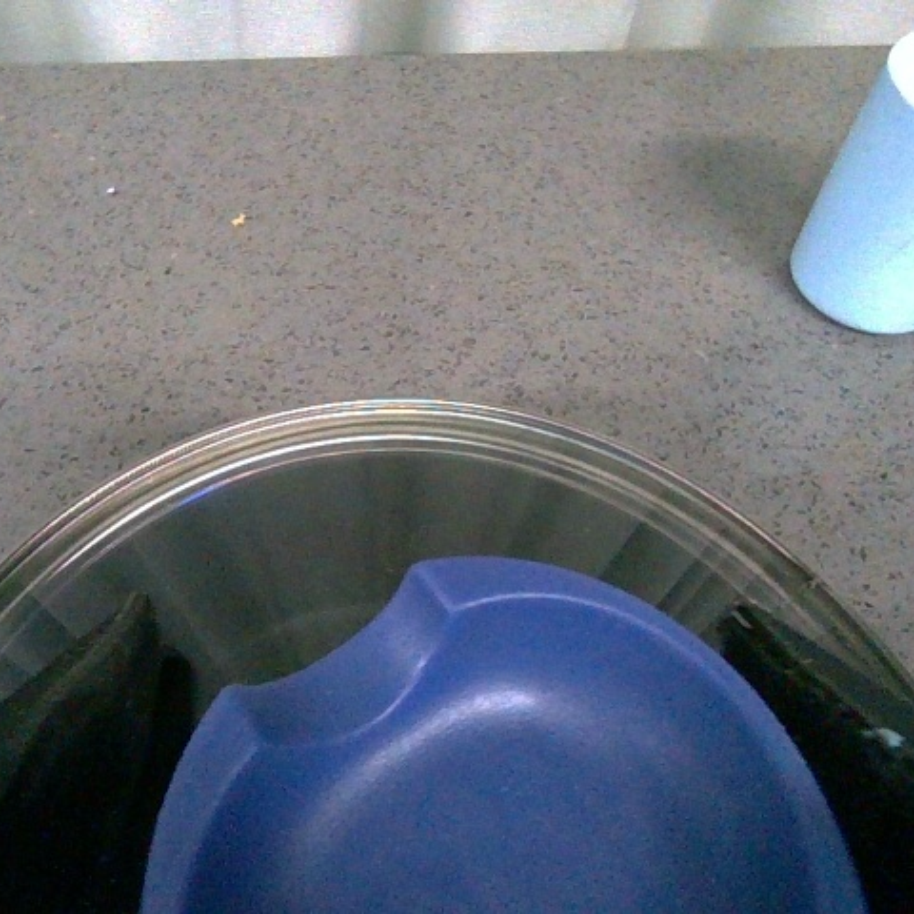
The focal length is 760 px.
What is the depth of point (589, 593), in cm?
7.4
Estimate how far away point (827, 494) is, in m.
0.246
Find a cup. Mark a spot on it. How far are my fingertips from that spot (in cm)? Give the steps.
Where the fingertips would meet: at (430, 628), depth ≈ 10.2 cm
Cup: at (899, 191), depth ≈ 24.2 cm
Ahead = object depth - fingertip depth = 24.2 - 10.2 = 14.0 cm
Right of the fingertips ≈ 16.3 cm
Down from the fingertips ≈ -11.0 cm
Total distance = sqrt(ahead^2 + right^2 + down^2) = sqrt(14.0^2 + 16.3^2 + (-11.0)^2) = 24.1 cm
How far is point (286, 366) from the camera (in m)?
0.263
